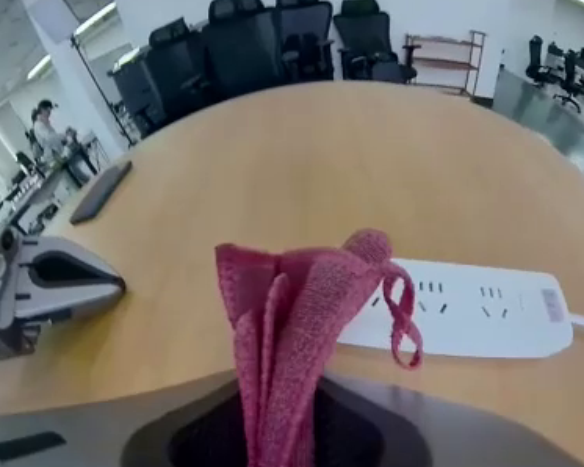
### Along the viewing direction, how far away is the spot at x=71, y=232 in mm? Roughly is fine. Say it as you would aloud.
Three hundred twenty-three millimetres

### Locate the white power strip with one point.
x=489, y=303

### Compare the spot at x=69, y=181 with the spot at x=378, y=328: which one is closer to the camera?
The spot at x=378, y=328

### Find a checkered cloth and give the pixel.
No checkered cloth in view

